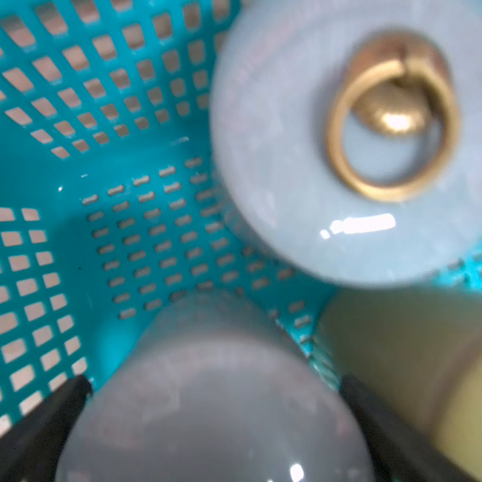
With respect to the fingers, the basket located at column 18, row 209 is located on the left.
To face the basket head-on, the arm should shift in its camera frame up.
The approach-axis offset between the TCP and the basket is 2.1 inches.
